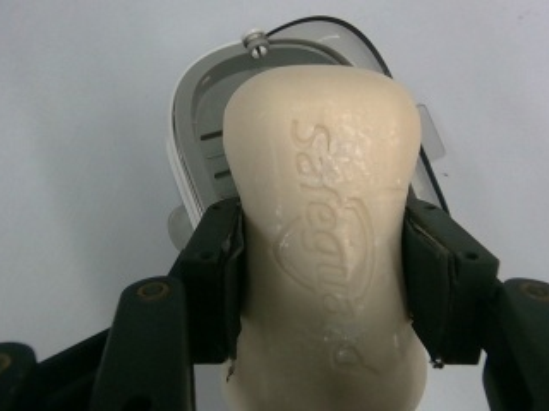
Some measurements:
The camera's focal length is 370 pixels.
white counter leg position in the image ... White counter leg not visible
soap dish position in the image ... [210, 110]
